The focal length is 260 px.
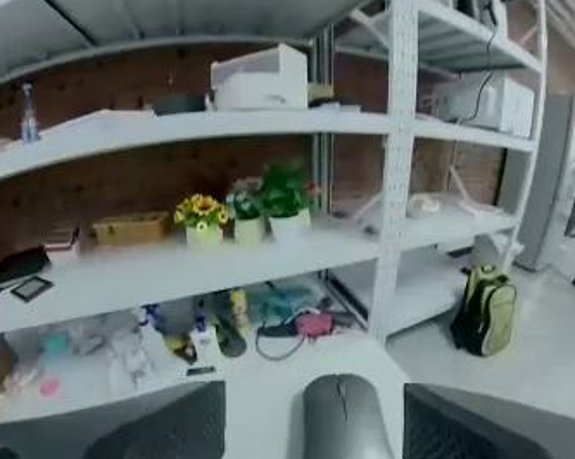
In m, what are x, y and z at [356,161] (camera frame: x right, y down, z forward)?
(0.395, -0.401, 1.469)

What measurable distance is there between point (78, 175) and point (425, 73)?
6.488 ft

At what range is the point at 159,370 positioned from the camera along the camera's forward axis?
88.6 cm

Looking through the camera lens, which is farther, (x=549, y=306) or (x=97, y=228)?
(x=549, y=306)

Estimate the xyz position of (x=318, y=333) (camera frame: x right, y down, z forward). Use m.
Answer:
(0.124, 0.428, 1.009)

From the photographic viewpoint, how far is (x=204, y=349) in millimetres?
916

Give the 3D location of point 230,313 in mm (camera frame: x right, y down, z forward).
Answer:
(-274, 391, 1185)

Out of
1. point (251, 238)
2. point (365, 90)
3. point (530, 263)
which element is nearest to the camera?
point (251, 238)

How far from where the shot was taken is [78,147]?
1.703ft

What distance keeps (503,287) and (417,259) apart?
629 millimetres

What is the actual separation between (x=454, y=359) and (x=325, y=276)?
849mm

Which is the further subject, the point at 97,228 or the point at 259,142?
the point at 259,142

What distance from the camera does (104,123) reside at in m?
0.522

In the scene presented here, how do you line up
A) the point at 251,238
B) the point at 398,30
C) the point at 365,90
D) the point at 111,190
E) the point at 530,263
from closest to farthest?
the point at 398,30
the point at 251,238
the point at 111,190
the point at 365,90
the point at 530,263

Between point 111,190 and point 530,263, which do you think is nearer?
point 111,190

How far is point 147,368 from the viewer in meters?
0.846

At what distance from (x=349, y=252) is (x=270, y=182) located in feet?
1.155

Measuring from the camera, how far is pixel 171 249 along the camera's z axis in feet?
2.978

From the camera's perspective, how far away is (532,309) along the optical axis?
125.6 centimetres

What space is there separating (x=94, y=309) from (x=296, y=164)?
77.0 centimetres

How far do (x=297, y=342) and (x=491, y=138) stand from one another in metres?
1.184

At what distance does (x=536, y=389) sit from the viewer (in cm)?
76.3

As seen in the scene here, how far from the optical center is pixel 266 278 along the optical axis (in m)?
0.786
